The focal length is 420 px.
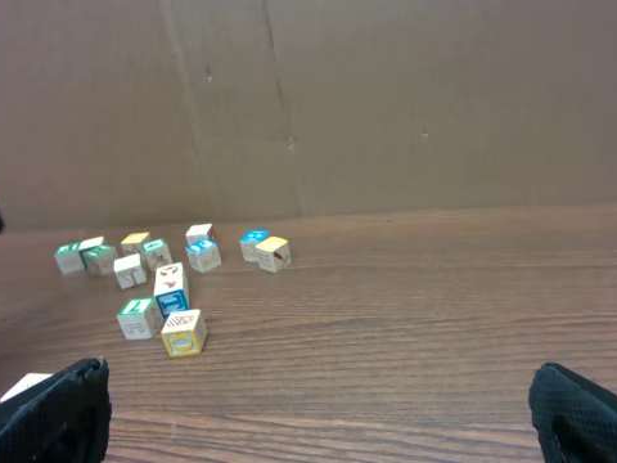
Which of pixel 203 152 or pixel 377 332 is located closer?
pixel 377 332

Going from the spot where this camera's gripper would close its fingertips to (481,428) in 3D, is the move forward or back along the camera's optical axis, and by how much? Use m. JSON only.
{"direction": "forward", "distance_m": 0.182}

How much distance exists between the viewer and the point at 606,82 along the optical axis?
0.488m

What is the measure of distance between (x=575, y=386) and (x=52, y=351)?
0.484m

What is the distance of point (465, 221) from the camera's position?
558 millimetres

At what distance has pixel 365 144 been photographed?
58.7 cm

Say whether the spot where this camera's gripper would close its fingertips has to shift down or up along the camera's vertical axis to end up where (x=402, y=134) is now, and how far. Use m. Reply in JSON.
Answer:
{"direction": "up", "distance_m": 0.169}

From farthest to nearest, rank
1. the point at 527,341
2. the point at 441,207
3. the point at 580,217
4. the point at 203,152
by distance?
1. the point at 203,152
2. the point at 441,207
3. the point at 580,217
4. the point at 527,341

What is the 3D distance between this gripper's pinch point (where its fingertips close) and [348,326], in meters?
0.311

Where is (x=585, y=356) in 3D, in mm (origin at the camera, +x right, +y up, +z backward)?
(219, -99, -316)

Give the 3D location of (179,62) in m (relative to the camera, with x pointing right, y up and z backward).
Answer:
(-0.180, 0.237, -0.592)

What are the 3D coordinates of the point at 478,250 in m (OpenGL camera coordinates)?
(0.204, -0.022, -0.487)

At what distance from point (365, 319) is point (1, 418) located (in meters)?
0.354

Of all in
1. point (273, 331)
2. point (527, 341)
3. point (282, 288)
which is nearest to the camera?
point (527, 341)

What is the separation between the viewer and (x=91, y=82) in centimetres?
63.9

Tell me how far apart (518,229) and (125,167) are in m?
0.602

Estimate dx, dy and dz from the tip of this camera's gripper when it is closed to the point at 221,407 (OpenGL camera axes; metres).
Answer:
(-0.073, -0.105, -0.239)

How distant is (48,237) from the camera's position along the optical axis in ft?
2.420

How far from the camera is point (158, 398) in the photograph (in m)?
0.354

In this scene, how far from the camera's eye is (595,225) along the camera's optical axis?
494 millimetres

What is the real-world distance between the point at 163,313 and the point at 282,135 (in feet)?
0.976

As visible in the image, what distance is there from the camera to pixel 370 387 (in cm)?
32.6

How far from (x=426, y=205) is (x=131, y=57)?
474mm

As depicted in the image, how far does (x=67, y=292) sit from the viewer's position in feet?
1.794

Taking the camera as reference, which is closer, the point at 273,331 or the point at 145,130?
the point at 273,331

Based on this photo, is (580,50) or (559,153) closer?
(580,50)

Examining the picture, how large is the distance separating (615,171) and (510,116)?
0.160m
